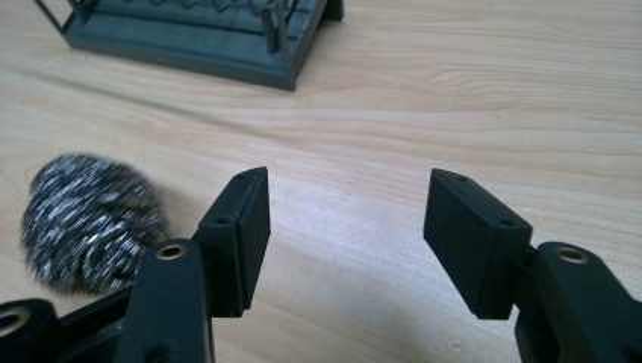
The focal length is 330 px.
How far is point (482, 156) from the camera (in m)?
0.170
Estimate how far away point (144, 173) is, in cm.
19.1
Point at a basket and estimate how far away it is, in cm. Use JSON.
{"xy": [205, 35], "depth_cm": 23.9}
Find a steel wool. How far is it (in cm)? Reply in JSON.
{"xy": [87, 220], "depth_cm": 12.5}
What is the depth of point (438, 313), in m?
0.128
